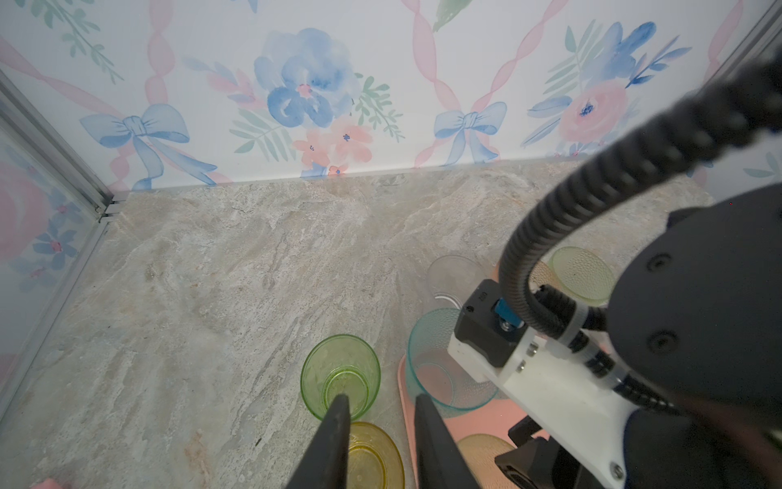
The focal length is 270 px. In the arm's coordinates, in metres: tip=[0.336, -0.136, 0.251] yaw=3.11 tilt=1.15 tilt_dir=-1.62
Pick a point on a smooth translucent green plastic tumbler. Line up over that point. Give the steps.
Smooth translucent green plastic tumbler: pixel (340, 369)
Spot straight below the gripper: (372, 463)
Error right in the picture: about -0.041 m
Error up in the picture: about 0.085 m
Picture right, in the arm's axes = (cos(yaw), sin(yaw)) = (cos(3.11), sin(3.11)) = (-1.000, 0.032)
Picture up, in the arm's axes = (-sin(yaw), cos(yaw)) = (-0.032, -1.000)
Move = error right * picture right + error up * picture up = -0.041 * (-1.000, 0.032) + 0.085 * (-0.032, -1.000) = (0.038, -0.086) m
Goal = tip + move = (0.336, -0.136) + (0.038, -0.086) = (0.374, -0.222) m
Distance to move = sqrt(0.038^2 + (-0.086)^2) = 0.094 m
Lined up before moving (within 0.02 m)? 0.094 >= 0.02, so no
